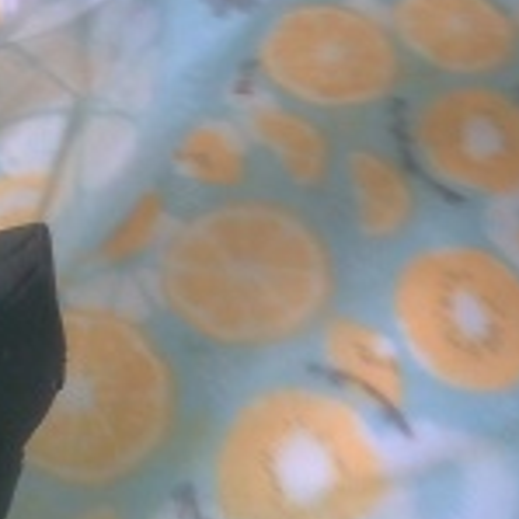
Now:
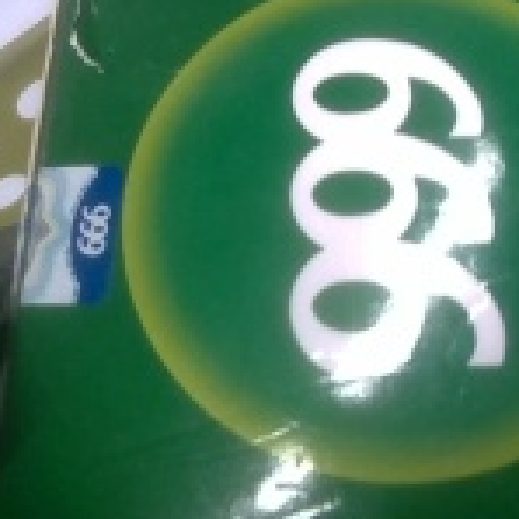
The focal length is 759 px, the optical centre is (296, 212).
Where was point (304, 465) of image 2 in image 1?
out of view
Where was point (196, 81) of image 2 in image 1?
out of view
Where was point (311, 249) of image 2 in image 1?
out of view
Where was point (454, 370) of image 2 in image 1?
out of view
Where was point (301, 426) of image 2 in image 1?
out of view
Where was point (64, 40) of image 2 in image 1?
out of view
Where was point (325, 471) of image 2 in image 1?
out of view
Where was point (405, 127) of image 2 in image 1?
out of view
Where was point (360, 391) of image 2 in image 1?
out of view
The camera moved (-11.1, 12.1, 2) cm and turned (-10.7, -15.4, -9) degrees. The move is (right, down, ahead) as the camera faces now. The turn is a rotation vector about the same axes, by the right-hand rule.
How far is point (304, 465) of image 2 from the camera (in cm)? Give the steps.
Match in image 1: out of view, so can't triangulate
Depth by eye ≈ 6.3 cm
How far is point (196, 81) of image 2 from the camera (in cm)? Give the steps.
Match in image 1: out of view, so can't triangulate
Depth by eye ≈ 7.7 cm
